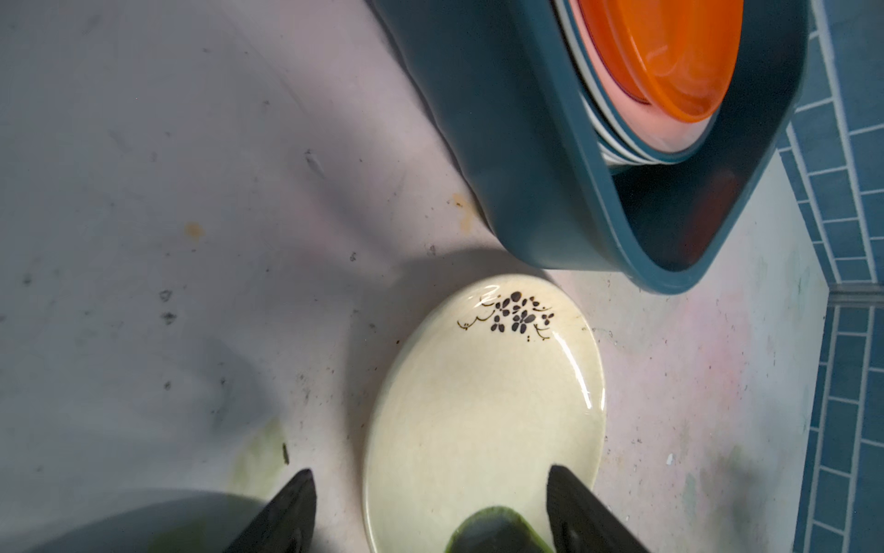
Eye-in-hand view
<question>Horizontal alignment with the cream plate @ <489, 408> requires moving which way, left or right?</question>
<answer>Measured against the claw, the cream plate @ <489, 408> lies right.</answer>
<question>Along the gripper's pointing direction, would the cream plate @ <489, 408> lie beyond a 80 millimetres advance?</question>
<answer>No</answer>
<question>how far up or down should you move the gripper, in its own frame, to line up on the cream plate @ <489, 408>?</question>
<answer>The up/down move of the end effector in its own frame that lines it up with the cream plate @ <489, 408> is 32 millimetres down.</answer>
